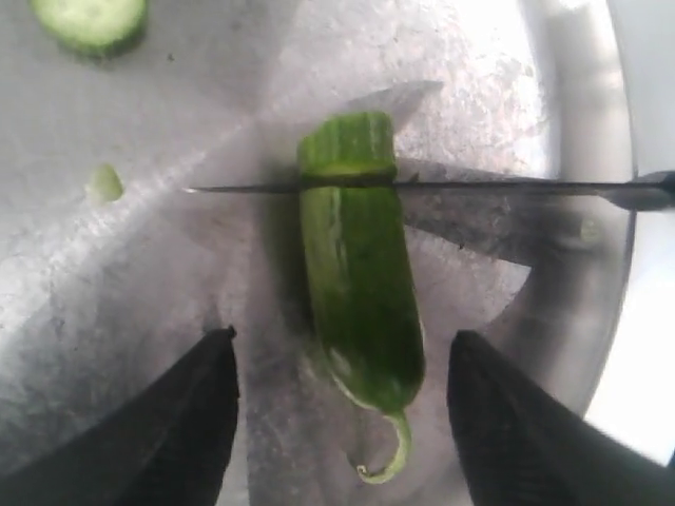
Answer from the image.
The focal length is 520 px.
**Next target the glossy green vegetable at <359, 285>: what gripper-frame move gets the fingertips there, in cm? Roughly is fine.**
Right by 0 cm; up by 2 cm; back by 0 cm.

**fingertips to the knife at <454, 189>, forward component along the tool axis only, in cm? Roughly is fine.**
Roughly 4 cm.

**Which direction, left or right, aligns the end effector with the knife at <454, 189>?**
Right.

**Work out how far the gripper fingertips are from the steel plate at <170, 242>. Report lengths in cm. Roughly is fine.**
Roughly 5 cm.

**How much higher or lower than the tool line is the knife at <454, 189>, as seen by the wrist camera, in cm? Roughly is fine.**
Up by 3 cm.

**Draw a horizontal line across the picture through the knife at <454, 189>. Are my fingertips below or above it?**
Below.

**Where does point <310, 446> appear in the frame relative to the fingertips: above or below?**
Below.

